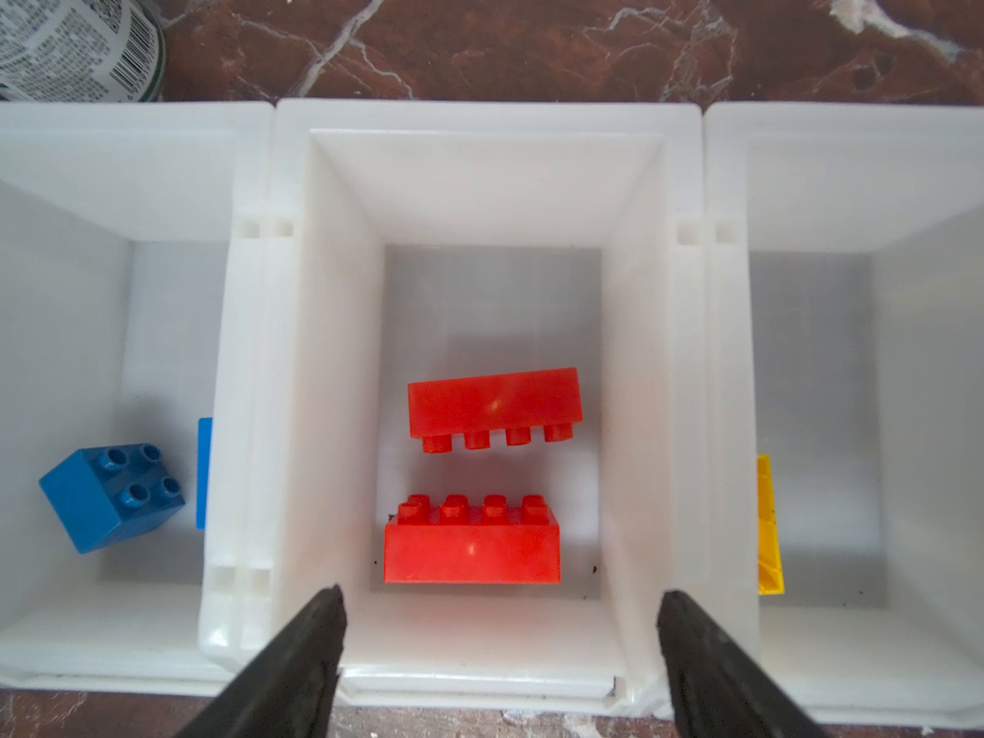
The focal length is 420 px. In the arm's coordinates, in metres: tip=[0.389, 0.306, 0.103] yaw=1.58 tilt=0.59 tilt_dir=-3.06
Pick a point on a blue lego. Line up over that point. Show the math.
Blue lego: pixel (111, 490)
Going straight down, the gripper lands at: (500, 541)
Offset right in the image ≈ -0.147 m
Offset up in the image ≈ 0.016 m
Image right, in the arm's axes = (cos(yaw), sin(yaw)) = (cos(1.58), sin(1.58)) = (-0.009, 1.000)
Image up, in the arm's axes = (-sin(yaw), cos(yaw)) = (-1.000, -0.009)
Move = offset right * image right + offset up * image up = -0.147 * (-0.009, 1.000) + 0.016 * (-1.000, -0.009) = (-0.015, -0.147) m
Target = tip + move = (0.389, 0.306) + (-0.015, -0.147) = (0.374, 0.159) m
Length of the move = sqrt((-0.015)^2 + (-0.147)^2) = 0.148 m
Already lined up (within 0.02 m)? 0.148 >= 0.02, so no
